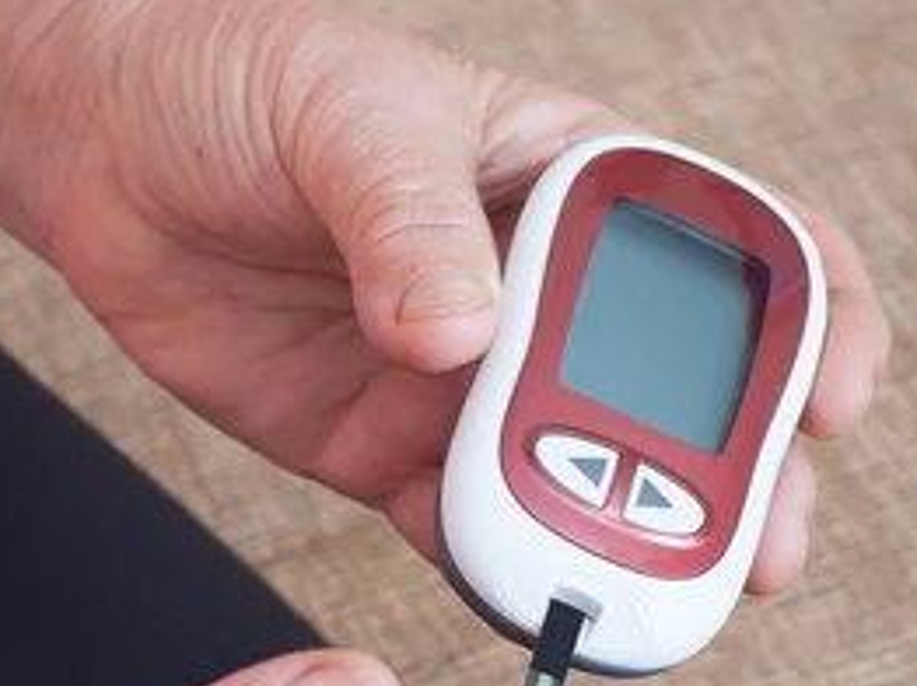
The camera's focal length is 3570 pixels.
In the actual world, the white meter casing seen at <635, 404> is how far from the spot at pixel <393, 393>, in cm? Number only. 5.8
what's the real distance the spot at pixel <533, 561> to the spot at pixel <719, 530>
Report lengths in cm. Number only. 3.2
Which of the spot at pixel <127, 596> and the spot at pixel <533, 561> is at the front, depth-wise? spot at pixel <533, 561>
camera to the white meter casing distance pls
Report lengths in cm. Number only. 60.1
Tell me the distance from the camera to the spot at pixel <719, 530>. Report lengths in cm. Number only. 59.3
Tell me how far into the scene the spot at pixel <393, 393> sits, measured from the camera. Report lengths in cm. Number only. 64.4
